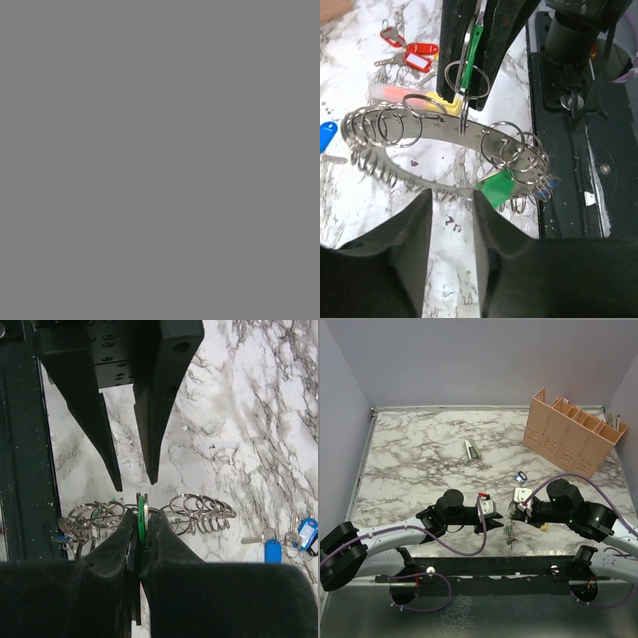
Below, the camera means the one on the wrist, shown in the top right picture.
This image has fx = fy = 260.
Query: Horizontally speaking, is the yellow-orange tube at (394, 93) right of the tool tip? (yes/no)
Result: no
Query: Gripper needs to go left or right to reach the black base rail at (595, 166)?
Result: That's right.
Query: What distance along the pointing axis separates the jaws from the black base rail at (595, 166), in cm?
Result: It's 10.9 cm.
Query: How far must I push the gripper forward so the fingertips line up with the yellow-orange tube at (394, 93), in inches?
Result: Close to 8.0 in.
